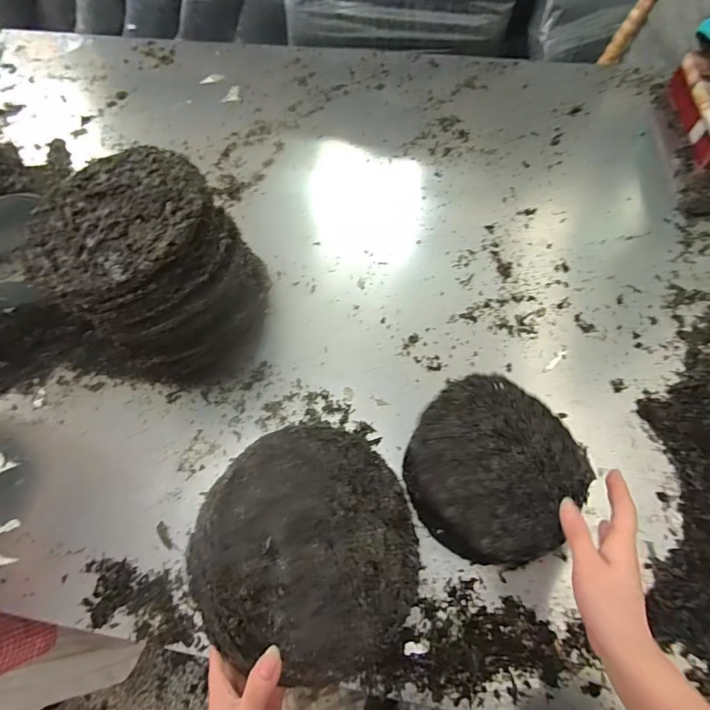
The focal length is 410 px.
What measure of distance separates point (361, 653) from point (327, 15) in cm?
161.7

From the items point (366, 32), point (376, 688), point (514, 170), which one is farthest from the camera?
point (366, 32)

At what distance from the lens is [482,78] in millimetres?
880

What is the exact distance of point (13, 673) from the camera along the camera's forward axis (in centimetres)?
68.6

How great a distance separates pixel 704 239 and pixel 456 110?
507 mm

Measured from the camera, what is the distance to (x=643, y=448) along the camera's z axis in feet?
1.691

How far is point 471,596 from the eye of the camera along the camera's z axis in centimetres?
45.0

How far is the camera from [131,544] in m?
0.486

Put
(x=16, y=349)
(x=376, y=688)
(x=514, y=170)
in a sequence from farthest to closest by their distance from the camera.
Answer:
1. (x=514, y=170)
2. (x=16, y=349)
3. (x=376, y=688)

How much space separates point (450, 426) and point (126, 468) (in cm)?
41.4

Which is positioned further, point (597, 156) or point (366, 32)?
point (366, 32)

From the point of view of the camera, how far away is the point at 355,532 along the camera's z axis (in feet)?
1.236

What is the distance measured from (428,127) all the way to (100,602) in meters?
0.920

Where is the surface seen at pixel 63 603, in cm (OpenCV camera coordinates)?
(-32.1, 27.3, 45.2)

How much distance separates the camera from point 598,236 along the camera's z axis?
0.672m

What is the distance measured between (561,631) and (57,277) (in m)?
0.636

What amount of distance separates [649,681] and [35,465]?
68.3 cm

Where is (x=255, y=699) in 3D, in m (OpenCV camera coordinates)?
(-0.070, 0.241, 0.287)

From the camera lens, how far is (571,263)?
0.656 m

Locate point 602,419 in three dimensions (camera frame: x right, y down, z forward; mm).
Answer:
(323, 84, 535)

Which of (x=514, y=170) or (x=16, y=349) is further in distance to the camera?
(x=514, y=170)

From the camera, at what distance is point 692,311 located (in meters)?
0.604

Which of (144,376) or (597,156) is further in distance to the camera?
(597,156)
